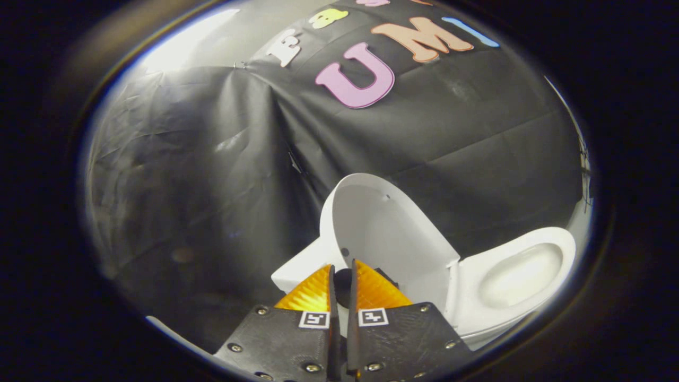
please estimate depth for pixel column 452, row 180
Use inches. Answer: roughly 21 inches
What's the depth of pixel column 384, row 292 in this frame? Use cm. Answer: roughly 9 centimetres
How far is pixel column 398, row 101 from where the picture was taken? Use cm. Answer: roughly 51 centimetres
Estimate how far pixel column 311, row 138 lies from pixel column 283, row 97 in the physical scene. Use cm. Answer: roughly 32 centimetres
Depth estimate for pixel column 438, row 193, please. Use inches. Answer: roughly 23 inches
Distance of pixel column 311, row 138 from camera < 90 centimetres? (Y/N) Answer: Y
